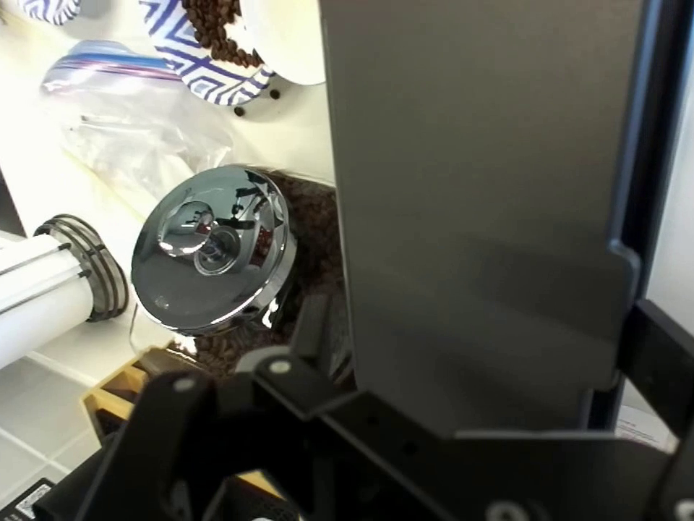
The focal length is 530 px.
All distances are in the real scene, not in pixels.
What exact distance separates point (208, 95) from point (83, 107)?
194mm

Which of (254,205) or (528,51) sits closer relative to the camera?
(528,51)

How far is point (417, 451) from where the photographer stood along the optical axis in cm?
8.3

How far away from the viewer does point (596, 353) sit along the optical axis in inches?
6.01

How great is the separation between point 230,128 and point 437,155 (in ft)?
1.343

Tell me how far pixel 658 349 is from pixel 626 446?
0.052 meters

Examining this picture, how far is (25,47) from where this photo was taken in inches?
25.67

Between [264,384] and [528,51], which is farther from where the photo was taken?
[528,51]

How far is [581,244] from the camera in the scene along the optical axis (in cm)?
14.3

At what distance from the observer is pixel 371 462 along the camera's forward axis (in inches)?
3.21

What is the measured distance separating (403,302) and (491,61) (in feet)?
0.288

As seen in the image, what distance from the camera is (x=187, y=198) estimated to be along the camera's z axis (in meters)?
0.401

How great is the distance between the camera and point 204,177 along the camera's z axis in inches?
16.10

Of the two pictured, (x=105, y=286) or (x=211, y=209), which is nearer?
(x=211, y=209)

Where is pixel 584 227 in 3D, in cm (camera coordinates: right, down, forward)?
(6.4, -0.9, 14.0)

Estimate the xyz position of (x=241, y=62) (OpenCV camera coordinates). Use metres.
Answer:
(-0.096, -0.180, 0.489)

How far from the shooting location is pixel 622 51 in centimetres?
11.9

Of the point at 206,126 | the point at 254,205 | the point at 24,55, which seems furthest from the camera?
the point at 24,55

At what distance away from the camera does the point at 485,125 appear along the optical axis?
14.6 cm

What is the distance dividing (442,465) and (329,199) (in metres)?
0.341

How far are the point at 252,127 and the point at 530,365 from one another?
0.415 m

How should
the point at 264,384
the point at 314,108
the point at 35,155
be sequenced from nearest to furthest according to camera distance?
the point at 264,384 < the point at 314,108 < the point at 35,155

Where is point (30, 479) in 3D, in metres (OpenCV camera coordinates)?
(-0.349, 0.241, 0.602)
